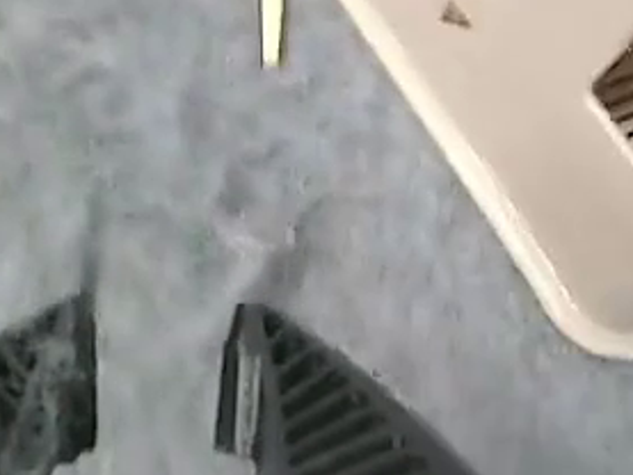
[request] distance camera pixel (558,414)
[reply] Around 0.250m.
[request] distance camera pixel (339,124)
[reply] Around 0.260m.
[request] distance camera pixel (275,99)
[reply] Around 0.258m.
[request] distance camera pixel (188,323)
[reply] Around 0.234m.
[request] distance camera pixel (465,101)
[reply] Around 0.256m.
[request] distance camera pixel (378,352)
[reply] Around 0.243m.
